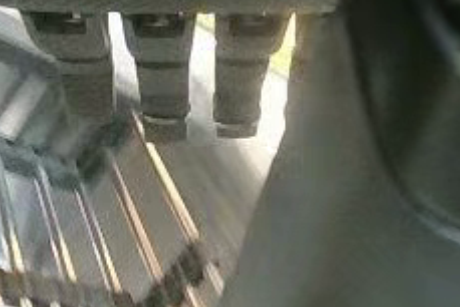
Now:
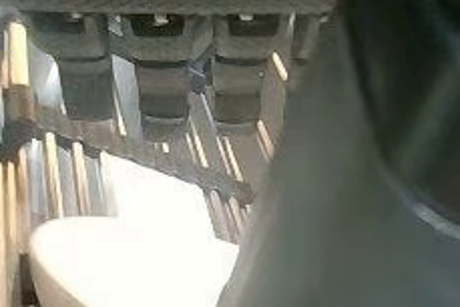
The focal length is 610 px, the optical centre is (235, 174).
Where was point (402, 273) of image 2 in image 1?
on the gripper
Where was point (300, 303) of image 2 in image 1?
on the gripper
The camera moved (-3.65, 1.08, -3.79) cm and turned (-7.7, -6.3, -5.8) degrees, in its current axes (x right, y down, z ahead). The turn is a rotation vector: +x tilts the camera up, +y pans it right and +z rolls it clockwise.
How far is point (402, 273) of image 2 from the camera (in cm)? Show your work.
Match in image 1: it moves with the camera, so can't triangulate
Estimated depth ≈ 5.0 cm
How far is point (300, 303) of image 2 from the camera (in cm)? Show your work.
Match in image 1: it moves with the camera, so can't triangulate
Estimated depth ≈ 5.7 cm
